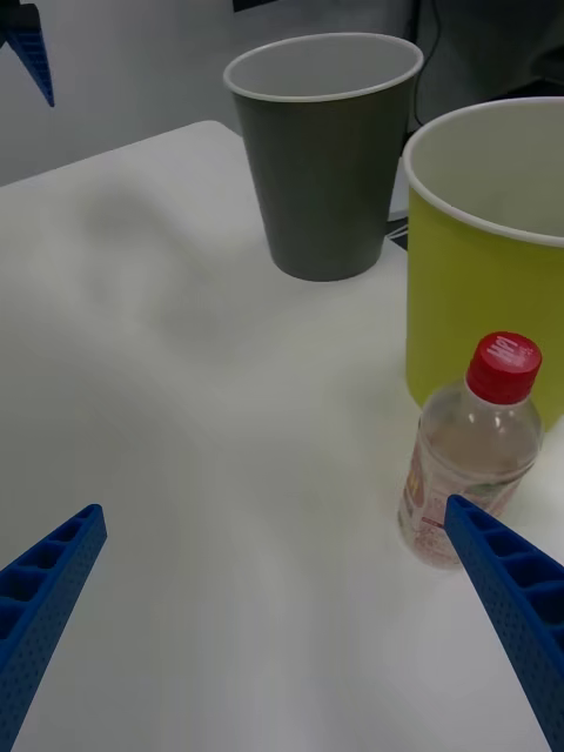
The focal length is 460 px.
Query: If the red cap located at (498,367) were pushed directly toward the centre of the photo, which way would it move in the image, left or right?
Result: left
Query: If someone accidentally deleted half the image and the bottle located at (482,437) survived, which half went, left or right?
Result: left
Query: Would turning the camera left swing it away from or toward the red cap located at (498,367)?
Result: away from
